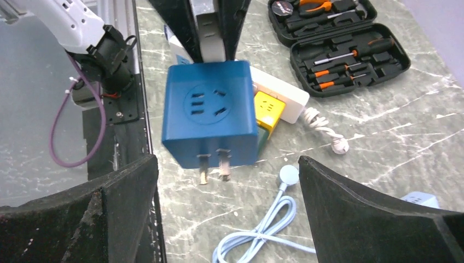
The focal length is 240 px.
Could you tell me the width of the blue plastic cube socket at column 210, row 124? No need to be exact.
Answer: 6 cm
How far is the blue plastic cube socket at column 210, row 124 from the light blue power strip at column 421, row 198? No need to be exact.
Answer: 45 cm
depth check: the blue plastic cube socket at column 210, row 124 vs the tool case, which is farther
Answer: The tool case
